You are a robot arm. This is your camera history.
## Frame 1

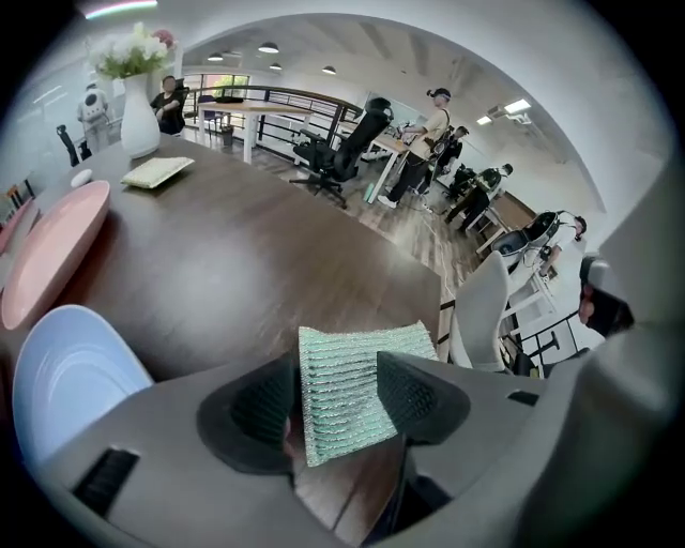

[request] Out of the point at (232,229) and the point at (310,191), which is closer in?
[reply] point at (232,229)
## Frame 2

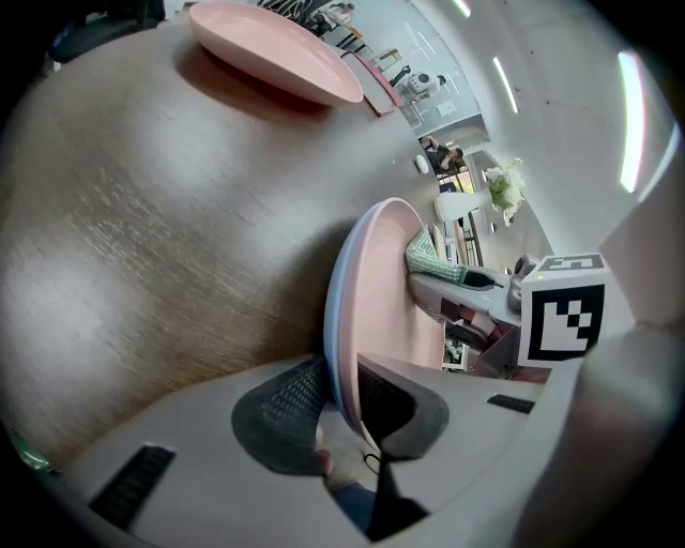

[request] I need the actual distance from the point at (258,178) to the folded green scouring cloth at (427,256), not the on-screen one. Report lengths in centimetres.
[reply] 18
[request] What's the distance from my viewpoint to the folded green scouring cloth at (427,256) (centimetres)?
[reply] 17
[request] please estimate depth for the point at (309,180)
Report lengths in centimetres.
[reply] 12
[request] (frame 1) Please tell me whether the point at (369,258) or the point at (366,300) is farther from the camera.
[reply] point at (369,258)
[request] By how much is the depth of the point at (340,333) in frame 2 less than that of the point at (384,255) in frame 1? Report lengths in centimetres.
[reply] 13
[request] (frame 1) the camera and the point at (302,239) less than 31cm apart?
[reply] yes
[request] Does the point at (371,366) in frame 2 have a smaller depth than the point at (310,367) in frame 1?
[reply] yes
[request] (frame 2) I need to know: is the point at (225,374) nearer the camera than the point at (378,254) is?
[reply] yes
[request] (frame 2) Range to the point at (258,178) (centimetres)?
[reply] 9
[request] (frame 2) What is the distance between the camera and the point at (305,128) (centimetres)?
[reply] 13
